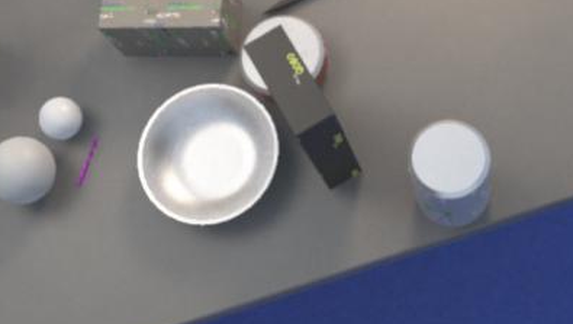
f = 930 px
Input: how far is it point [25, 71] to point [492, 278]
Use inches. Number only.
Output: 32
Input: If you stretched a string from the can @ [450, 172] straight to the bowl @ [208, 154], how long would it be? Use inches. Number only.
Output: 11
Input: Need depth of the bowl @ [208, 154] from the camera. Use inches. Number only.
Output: 36
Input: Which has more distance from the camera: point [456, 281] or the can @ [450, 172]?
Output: point [456, 281]
